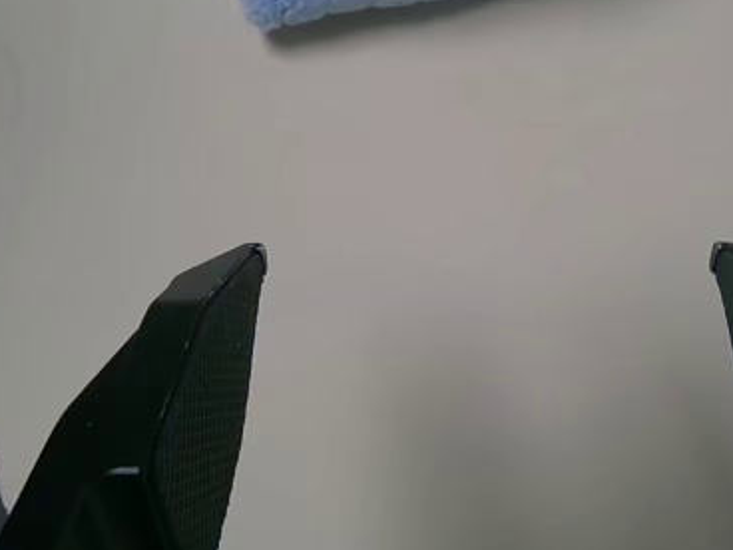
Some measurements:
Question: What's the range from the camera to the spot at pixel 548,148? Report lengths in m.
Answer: Approximately 0.224 m

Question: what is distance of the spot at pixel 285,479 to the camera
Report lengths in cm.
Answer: Approximately 22.7 cm

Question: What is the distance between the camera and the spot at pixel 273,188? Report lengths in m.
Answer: Approximately 0.230 m

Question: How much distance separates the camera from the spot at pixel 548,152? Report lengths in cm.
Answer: Approximately 22.4 cm

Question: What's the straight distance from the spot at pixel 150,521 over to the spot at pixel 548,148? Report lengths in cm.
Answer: Approximately 17.0 cm

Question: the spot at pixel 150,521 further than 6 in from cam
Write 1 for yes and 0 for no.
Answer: 0

